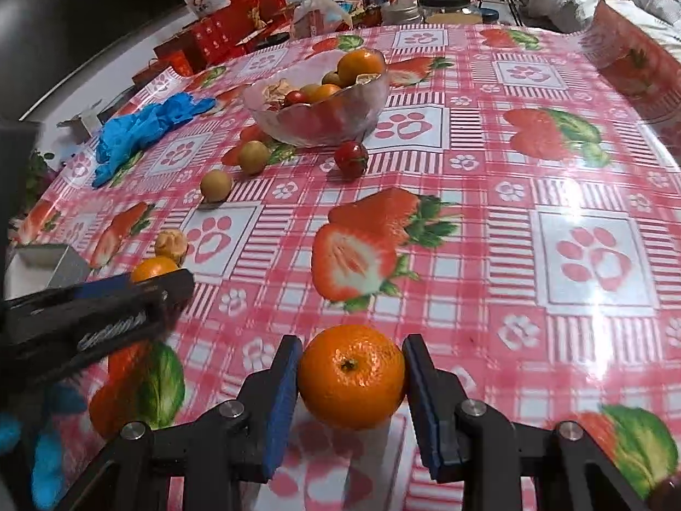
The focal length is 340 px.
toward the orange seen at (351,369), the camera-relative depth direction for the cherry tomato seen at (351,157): closer
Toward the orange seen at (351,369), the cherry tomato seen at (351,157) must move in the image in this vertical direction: down.
